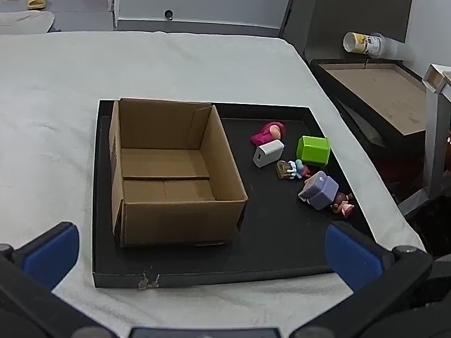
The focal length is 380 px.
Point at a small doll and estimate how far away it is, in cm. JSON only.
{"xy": [344, 204], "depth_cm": 53.2}
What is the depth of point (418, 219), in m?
0.823
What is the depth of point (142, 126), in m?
0.529
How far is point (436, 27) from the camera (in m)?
0.952
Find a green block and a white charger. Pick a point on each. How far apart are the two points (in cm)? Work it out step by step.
Green block: pixel (313, 149), depth ≈ 58.4 cm
White charger: pixel (268, 152), depth ≈ 57.2 cm
Offset in the image plane ≈ 7.5 cm
Depth offset = 58.4 - 57.2 = 1.2 cm
Straight-line distance = √(offset in the image plane² + depth offset²) = √(7.5² + 1.2²) = 7.6 cm
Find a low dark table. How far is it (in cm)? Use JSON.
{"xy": [377, 95], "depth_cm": 87.9}
